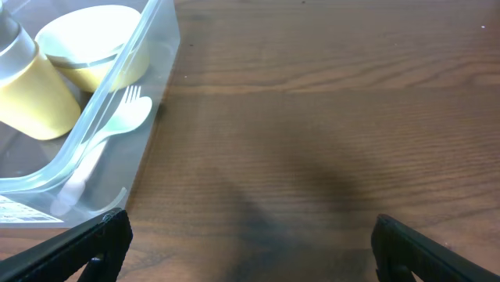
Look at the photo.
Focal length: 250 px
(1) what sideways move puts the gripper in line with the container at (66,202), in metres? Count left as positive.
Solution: +0.127
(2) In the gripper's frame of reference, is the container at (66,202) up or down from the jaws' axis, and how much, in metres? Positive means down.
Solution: +0.042
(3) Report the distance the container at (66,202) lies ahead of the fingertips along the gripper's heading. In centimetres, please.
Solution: 6.9
